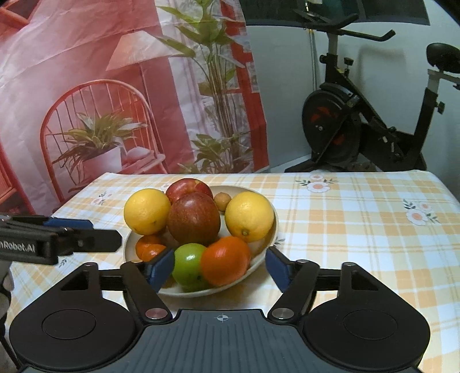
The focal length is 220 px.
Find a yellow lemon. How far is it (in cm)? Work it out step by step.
Pixel: (249, 215)
Edges: (227, 205), (271, 226)
Apparent size = √((271 - 227)² + (226 - 205)²) = 49 px
Real size ≈ 5.4 cm
Distance = focal length × real size / apparent size = 220 × 5.4 / 49 = 24.2 cm
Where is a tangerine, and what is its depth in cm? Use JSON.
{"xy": [226, 259], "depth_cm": 17.9}
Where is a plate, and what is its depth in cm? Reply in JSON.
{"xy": [259, 246], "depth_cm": 23.4}
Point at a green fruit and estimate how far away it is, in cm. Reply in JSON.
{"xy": [187, 257], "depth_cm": 19.7}
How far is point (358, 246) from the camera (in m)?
0.206
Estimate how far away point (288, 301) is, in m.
0.063
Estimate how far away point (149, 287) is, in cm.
7.4
